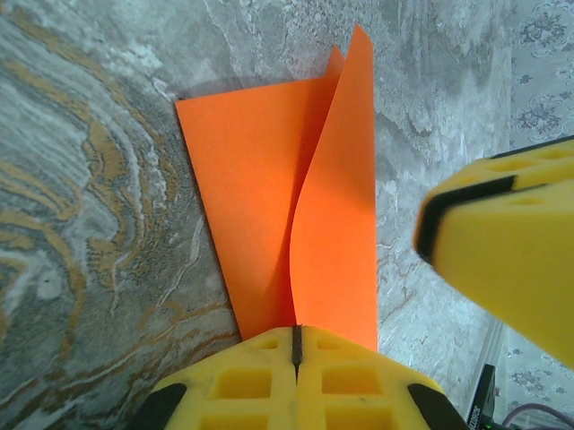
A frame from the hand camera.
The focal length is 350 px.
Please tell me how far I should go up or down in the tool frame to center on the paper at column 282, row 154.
Up by 1.8 in.
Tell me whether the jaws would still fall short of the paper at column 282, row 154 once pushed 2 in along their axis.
No.
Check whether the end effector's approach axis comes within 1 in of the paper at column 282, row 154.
No.
